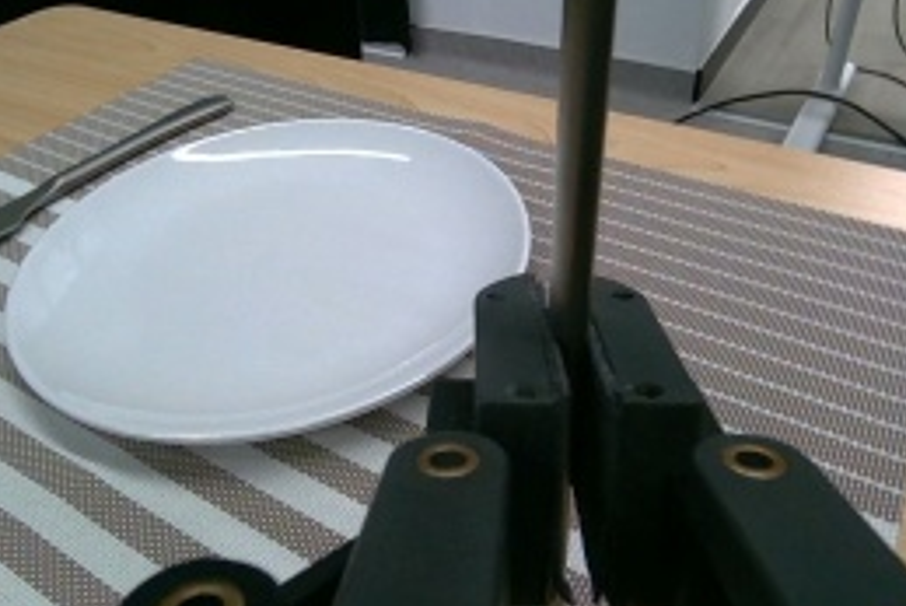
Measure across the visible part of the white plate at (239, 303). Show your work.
Physical size ≈ 19.3 cm
Edges: (8, 324), (526, 238)
Size in the image = √((526 - 8)² + (324 - 238)²) = 525 px
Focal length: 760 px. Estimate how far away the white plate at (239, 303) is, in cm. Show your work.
Distance from the camera = focal length · physical size / size in the image = 760 · 19.3 / 525 = 27.9 cm
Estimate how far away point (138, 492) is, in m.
0.236
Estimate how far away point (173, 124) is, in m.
0.414
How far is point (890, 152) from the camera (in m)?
1.504
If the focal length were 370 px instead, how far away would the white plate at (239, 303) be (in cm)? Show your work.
Distance from the camera = focal length · physical size / size in the image = 370 · 19.3 / 525 = 13.6 cm
